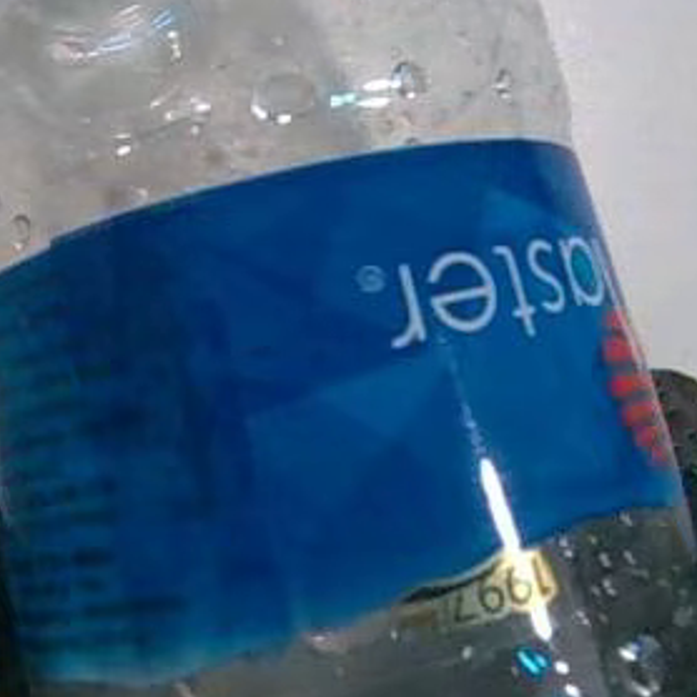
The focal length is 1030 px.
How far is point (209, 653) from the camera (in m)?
0.063
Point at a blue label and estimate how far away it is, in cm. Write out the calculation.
Position in the image: (289, 402)
Opposite edges: (274, 175), (360, 616)
Size in the image = √((360 − 274)² + (616 − 175)²) = 449 px
Physical size ≈ 2.8 cm
Distance from the camera = focal length × physical size / size in the image = 1030 × 2.8 / 449 = 6.4 cm
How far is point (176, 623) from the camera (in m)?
0.064
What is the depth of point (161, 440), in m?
0.064
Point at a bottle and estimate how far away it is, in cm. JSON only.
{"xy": [367, 620], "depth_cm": 6.2}
